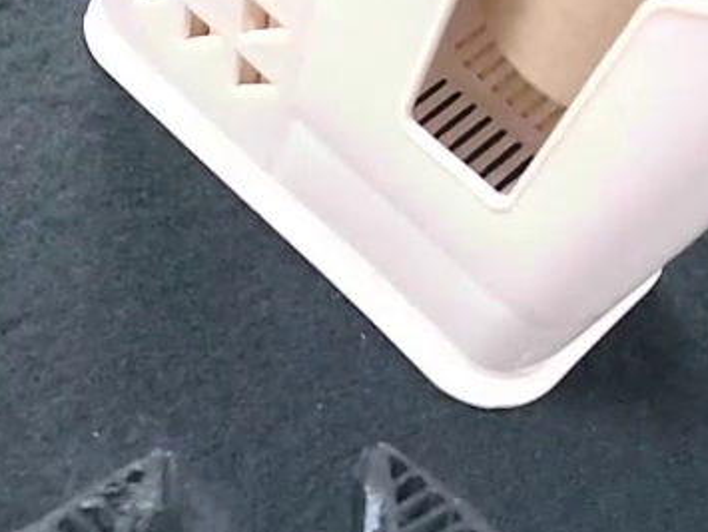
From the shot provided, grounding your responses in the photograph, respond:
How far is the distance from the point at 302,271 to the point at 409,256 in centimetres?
2.4

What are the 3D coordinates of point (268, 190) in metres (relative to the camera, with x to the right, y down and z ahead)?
(-0.019, -0.017, 0.204)

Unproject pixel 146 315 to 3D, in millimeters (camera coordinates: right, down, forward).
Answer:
(-43, 10, 183)

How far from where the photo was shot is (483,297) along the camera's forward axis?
0.176 m

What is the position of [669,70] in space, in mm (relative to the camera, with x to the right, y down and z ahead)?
(37, -23, 116)

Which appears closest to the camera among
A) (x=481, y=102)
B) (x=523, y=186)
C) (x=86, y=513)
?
(x=86, y=513)

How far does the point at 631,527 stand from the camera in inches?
7.31

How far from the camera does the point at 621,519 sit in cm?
18.6

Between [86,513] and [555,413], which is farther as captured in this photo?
[555,413]

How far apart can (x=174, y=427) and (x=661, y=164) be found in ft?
0.324

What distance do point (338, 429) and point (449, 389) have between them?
1.09 inches

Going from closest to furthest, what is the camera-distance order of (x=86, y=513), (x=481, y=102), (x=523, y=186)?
(x=86, y=513)
(x=523, y=186)
(x=481, y=102)

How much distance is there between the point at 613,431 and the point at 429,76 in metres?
0.089

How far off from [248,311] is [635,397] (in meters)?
0.084

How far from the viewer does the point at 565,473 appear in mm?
188

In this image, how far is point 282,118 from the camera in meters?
0.186

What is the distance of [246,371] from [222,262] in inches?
0.98

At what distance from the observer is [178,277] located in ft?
0.615

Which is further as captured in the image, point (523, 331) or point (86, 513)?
point (523, 331)

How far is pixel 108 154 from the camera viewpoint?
0.199 metres

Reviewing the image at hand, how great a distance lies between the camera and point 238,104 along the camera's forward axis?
195 millimetres

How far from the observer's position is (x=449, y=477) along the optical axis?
18.3 centimetres
